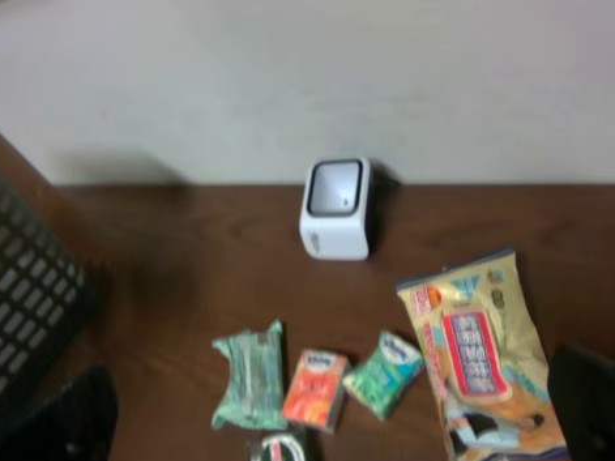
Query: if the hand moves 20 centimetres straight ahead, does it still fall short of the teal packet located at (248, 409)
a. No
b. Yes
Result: b.
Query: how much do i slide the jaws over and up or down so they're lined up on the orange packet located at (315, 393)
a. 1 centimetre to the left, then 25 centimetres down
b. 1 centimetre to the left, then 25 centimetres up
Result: a.
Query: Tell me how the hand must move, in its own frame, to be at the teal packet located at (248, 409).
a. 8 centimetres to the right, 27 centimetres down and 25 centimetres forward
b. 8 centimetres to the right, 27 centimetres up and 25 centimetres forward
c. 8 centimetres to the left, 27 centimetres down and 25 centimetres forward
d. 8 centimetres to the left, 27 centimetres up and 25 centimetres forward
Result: c.
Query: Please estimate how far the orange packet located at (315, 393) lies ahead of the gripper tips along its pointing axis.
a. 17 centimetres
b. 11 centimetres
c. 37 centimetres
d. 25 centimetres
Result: d.
